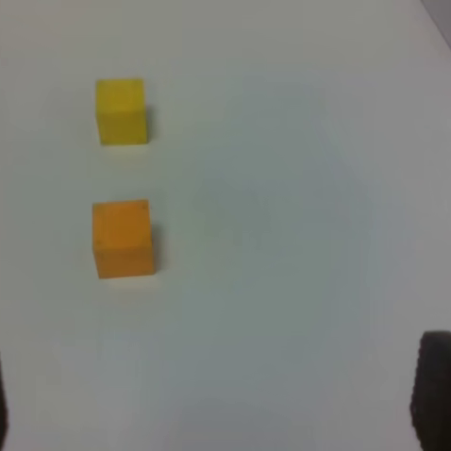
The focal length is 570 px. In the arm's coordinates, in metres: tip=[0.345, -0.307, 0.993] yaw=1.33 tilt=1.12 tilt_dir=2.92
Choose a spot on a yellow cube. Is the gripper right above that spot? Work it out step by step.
Yellow cube: pixel (121, 110)
Going straight down, the gripper lands: below the image
Error right in the image ~ -0.048 m
Error up in the image ~ 0.317 m
Image right, in the arm's axes = (cos(yaw), sin(yaw)) = (cos(1.33), sin(1.33)) = (0.238, 0.971)
Image up, in the arm's axes = (-sin(yaw), cos(yaw)) = (-0.971, 0.238)
Move = error right * image right + error up * image up = -0.048 * (0.238, 0.971) + 0.317 * (-0.971, 0.238) = (-0.319, 0.029) m
Target = tip + move = (0.345, -0.307) + (-0.319, 0.029) = (0.026, -0.278) m
Distance to move = sqrt((-0.319)**2 + 0.029**2) = 0.320 m
Lined up (within 0.02 m)? 0.320 >= 0.02, so no
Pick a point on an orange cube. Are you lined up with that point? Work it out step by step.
Orange cube: pixel (123, 240)
Going straight down, the gripper lands: below the image
Error right in the image ~ -0.041 m
Error up in the image ~ 0.189 m
Image right, in the arm's axes = (cos(yaw), sin(yaw)) = (cos(1.33), sin(1.33)) = (0.238, 0.971)
Image up, in the arm's axes = (-sin(yaw), cos(yaw)) = (-0.971, 0.238)
Move = error right * image right + error up * image up = -0.041 * (0.238, 0.971) + 0.189 * (-0.971, 0.238) = (-0.193, 0.005) m
Target = tip + move = (0.345, -0.307) + (-0.193, 0.005) = (0.152, -0.302) m
Distance to move = sqrt((-0.193)**2 + 0.005**2) = 0.193 m
Lined up (within 0.02 m)? 0.193 >= 0.02, so no
